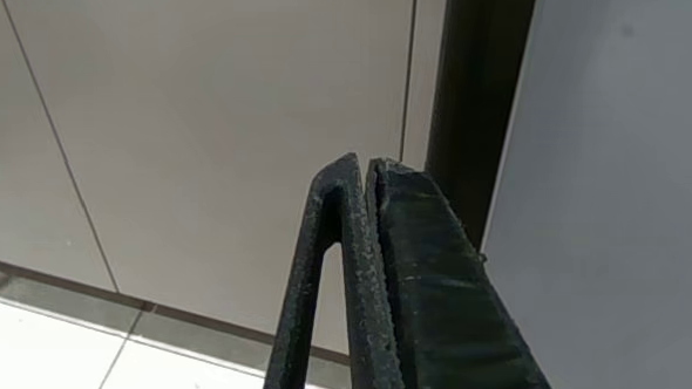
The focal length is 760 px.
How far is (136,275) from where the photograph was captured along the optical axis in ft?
2.810

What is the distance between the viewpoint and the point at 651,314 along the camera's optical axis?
0.529m

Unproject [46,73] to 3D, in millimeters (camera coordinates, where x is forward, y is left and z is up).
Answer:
(636, 257, 104)

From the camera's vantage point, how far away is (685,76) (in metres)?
0.406

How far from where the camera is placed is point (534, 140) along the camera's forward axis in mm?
477

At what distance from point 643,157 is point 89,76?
1.434ft

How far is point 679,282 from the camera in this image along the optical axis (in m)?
0.502

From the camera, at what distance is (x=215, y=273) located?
31.28 inches

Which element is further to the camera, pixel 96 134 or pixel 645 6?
pixel 96 134

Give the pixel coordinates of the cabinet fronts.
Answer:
(214, 21)

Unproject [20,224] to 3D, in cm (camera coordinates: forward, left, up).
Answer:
(84.5, 37.2, -3.4)

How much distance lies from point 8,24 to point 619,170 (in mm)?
478

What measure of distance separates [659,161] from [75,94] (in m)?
0.469

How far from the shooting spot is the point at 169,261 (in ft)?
2.688

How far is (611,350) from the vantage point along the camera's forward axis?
0.571 metres

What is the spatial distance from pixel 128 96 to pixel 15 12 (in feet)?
0.358
